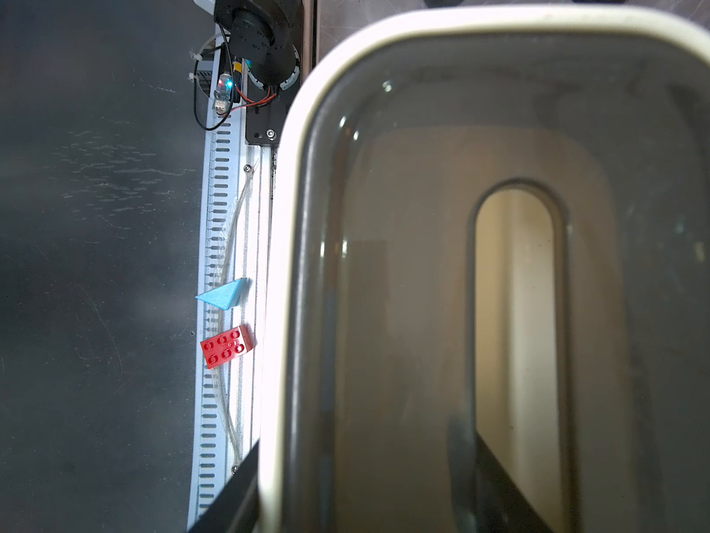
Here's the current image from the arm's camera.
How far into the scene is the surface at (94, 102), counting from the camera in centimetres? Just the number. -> 40.8
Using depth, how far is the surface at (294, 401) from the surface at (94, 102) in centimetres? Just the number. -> 52.8
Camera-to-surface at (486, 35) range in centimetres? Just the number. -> 6.5
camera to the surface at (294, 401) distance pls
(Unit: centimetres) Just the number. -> 6.5
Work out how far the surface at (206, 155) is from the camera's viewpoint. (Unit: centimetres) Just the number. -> 40.3
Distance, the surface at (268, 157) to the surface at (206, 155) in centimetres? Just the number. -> 8.0
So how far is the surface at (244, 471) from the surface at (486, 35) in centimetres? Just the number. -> 11.0
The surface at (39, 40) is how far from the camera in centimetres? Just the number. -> 41.4
